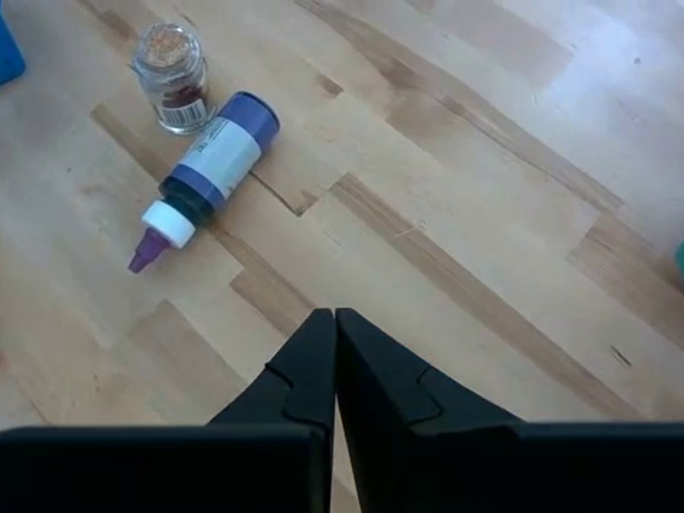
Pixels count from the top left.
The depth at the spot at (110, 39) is 31.6 cm.
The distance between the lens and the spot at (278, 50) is 31.8 cm.
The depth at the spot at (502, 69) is 32.1 cm.
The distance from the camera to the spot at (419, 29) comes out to 33.0 cm.
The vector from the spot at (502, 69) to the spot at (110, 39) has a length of 27.6 cm.
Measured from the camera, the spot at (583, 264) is 27.6 cm away.
